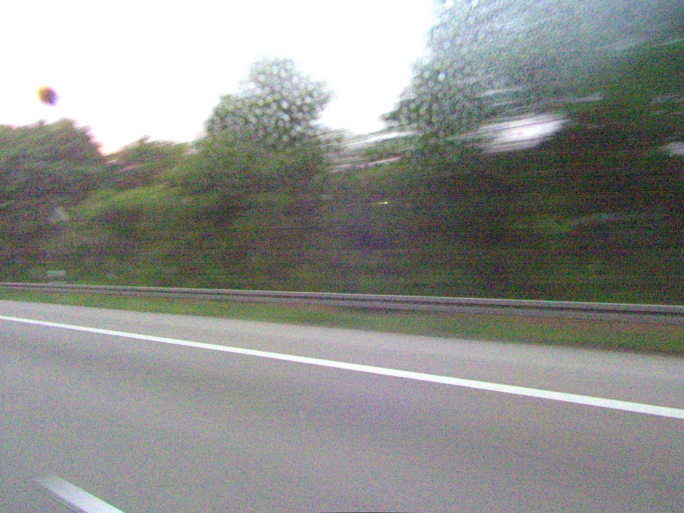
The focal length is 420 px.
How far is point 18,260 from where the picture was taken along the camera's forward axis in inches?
1261

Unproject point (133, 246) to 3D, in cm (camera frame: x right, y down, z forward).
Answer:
(-1245, -55, 2591)

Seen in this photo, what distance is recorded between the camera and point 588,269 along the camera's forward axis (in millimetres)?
10731

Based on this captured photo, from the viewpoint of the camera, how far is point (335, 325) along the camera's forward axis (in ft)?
33.7

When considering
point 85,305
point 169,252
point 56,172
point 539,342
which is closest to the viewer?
point 539,342

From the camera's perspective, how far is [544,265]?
11466mm

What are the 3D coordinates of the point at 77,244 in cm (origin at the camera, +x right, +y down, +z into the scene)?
(-1624, -70, 2684)

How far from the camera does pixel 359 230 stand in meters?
15.1

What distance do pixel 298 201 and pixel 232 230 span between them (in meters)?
3.74

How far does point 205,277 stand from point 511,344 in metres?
14.5

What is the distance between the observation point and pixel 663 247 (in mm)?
11916

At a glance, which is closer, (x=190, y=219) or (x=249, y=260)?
(x=249, y=260)

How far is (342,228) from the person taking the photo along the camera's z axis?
15.8 meters

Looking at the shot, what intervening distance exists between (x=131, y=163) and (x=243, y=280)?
784 inches

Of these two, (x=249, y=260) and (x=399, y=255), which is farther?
(x=249, y=260)

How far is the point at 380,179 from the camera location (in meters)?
14.9

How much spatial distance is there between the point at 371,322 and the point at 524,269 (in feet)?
20.7

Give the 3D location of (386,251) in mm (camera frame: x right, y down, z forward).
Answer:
(1525, -178, 14280)

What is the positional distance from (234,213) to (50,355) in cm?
1250

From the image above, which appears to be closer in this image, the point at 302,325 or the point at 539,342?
the point at 539,342

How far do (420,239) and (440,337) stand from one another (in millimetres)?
5638

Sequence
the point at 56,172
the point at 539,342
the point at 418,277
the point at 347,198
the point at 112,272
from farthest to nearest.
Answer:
the point at 56,172 > the point at 112,272 > the point at 347,198 > the point at 418,277 > the point at 539,342

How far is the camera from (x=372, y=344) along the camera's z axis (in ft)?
26.2
